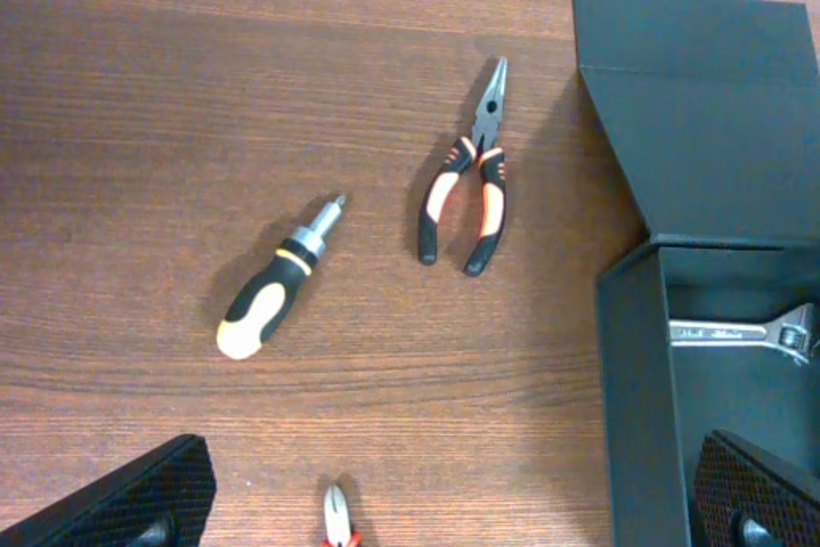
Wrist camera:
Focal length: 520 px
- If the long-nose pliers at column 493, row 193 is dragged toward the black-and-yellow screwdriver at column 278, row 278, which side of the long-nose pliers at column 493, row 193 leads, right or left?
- Left.
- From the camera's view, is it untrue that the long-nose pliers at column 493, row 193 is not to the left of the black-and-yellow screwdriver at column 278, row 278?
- No.
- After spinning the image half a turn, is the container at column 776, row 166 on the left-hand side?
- Yes.
